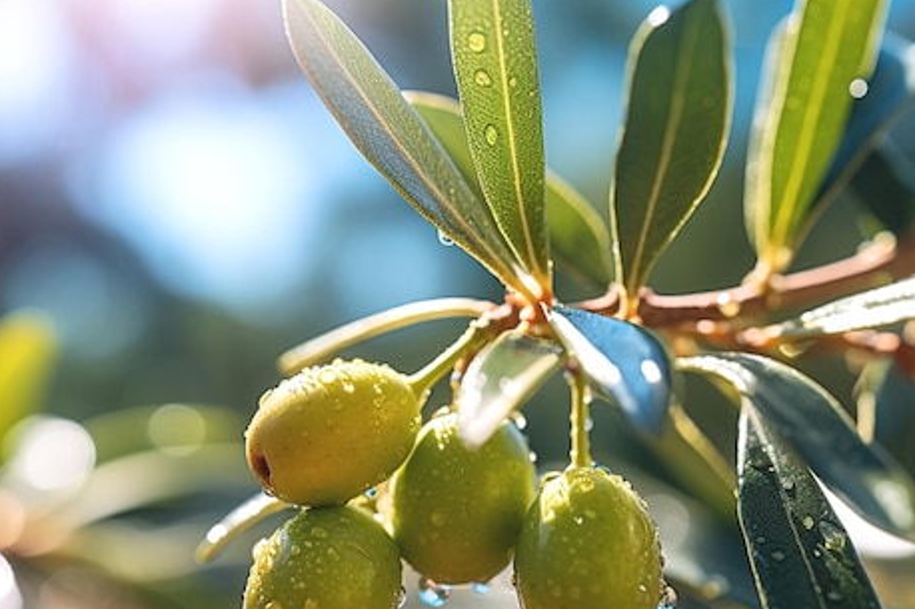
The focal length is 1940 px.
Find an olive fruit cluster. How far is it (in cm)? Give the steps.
Location: (428, 528)
Edges: (260, 480), (660, 572)
Apparent size = √((660 - 260)² + (572 - 480)²) = 410 px
Real size ≈ 4.5 cm
Depth = focal length × real size / apparent size = 1940 × 4.5 / 410 = 21.3 cm
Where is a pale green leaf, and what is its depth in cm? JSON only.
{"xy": [500, 62], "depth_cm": 22.1}
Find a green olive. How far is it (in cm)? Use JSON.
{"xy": [588, 566], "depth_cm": 20.7}
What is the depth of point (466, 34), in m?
0.222
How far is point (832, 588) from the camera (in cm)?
20.9
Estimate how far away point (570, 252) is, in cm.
29.4
